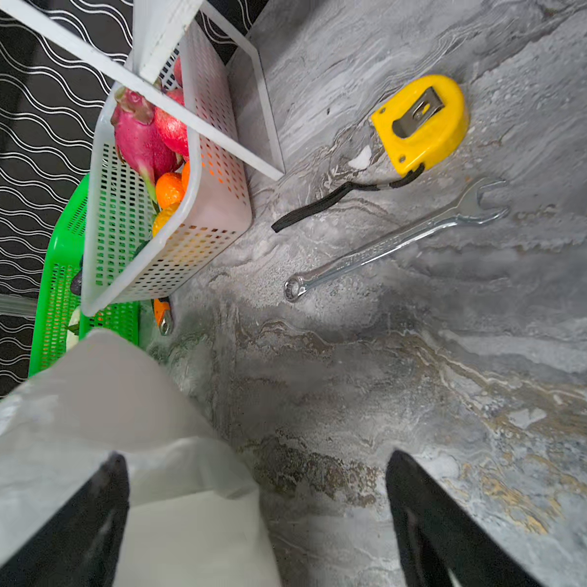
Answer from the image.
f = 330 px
Range to the yellow tape measure @ (420, 123)?
A) 15.2 centimetres B) 32.2 centimetres C) 46.9 centimetres D) 22.1 centimetres

D

The distance from the gripper fingertips to the wrench @ (462, 213) is what?
A) 13.5 centimetres B) 20.3 centimetres

B

Please tell me how far I should go up or down in the tool frame to center on the yellow tape measure @ (420, 123).
A) down: 7.9 centimetres B) up: 7.9 centimetres

B

Compared with the jaws, is the yellow tape measure @ (420, 123) on the left or the right?
A) right B) left

A

